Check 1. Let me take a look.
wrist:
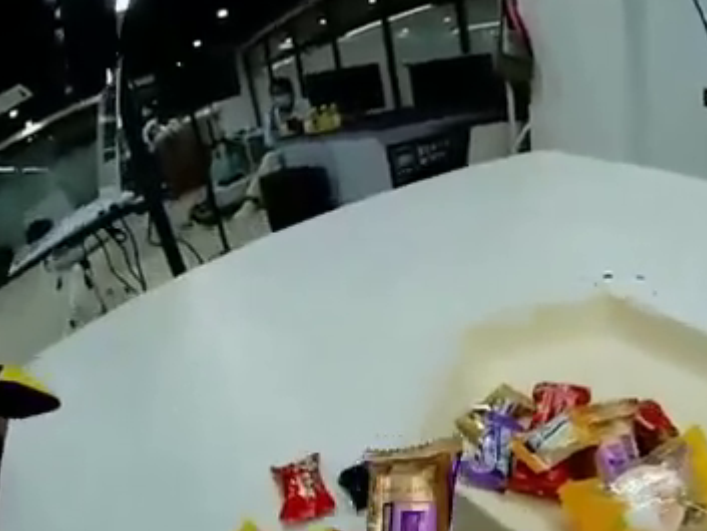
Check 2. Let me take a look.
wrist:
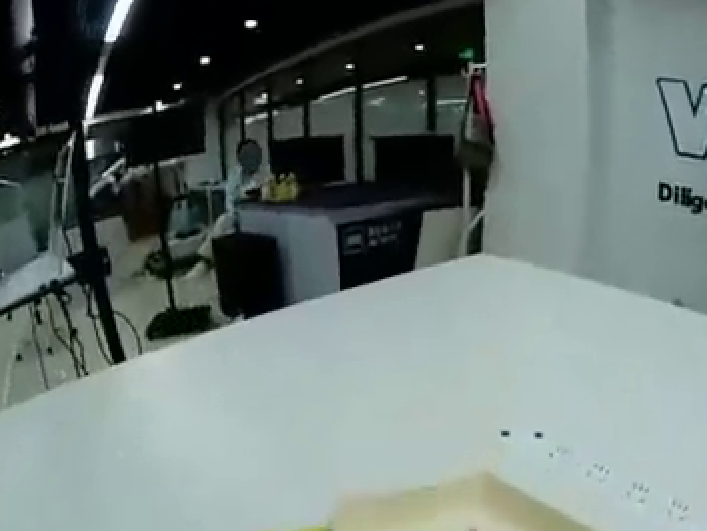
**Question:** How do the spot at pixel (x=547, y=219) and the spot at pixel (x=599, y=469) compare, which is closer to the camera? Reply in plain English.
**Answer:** the spot at pixel (x=599, y=469)

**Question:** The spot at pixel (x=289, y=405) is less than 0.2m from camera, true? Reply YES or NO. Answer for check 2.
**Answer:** NO

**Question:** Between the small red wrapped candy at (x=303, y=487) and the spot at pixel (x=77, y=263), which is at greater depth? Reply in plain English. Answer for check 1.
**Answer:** Farther: the spot at pixel (x=77, y=263)

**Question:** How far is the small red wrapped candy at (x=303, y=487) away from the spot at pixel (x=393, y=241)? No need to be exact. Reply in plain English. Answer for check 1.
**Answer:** Roughly 0.4m in a straight line.

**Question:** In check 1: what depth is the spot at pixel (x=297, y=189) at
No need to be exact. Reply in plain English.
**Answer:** It's 2.6m away.

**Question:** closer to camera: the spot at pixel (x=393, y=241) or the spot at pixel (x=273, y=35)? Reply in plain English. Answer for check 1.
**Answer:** The nearer one is the spot at pixel (x=393, y=241).

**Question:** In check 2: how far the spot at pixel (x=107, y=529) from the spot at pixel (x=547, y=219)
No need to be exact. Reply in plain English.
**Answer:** 2.5m or so.

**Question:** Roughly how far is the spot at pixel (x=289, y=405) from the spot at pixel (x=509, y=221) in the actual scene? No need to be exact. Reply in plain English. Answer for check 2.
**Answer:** Somewhere around 2.3m.

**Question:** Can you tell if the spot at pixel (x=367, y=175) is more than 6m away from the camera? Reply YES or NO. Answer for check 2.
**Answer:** NO

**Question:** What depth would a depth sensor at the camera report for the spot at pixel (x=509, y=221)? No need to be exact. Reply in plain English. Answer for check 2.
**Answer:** Close to 2.5m.

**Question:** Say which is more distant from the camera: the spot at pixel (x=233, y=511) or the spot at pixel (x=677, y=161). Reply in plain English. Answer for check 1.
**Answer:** The spot at pixel (x=677, y=161) sits farther back.

